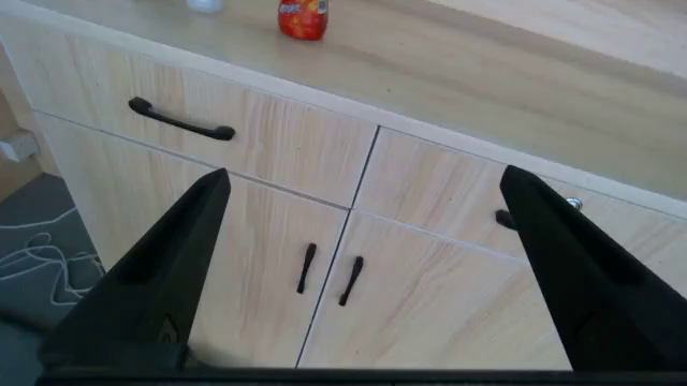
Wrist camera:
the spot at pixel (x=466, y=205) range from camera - 0.444 m
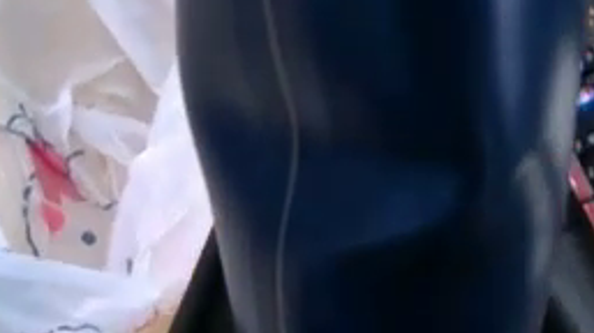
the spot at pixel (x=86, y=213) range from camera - 0.397 m
